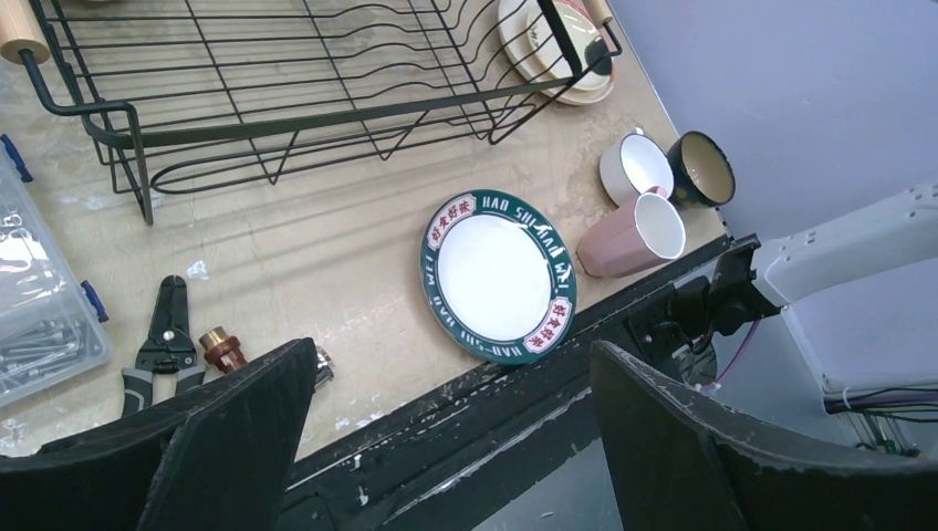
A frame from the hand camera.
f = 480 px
Seen from the wrist camera, if the pink mug were carried over to a box held by the gripper, which way would the pink mug move, right or left?
Answer: Left.
Which direction in the picture, left or right, would the pink mug travel if it were pushed directly away from the gripper?
Answer: Right.
